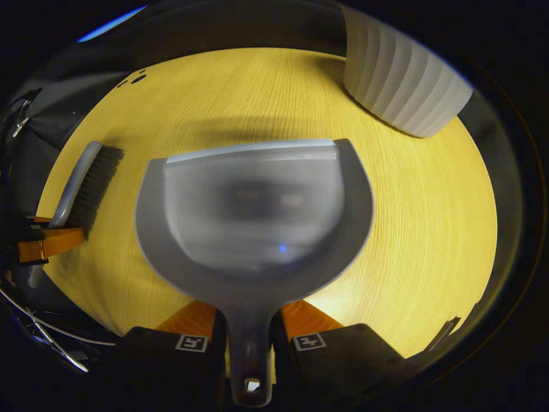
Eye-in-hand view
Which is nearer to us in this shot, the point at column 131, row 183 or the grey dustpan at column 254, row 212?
The grey dustpan at column 254, row 212.

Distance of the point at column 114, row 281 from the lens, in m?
Around 0.147 metres.

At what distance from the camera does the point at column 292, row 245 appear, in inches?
Around 5.9 inches.

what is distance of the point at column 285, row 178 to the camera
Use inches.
Around 6.4 inches.

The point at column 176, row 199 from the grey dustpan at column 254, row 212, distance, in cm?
Around 7.6 centimetres.

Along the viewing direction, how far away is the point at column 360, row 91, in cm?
Around 19.3 centimetres.

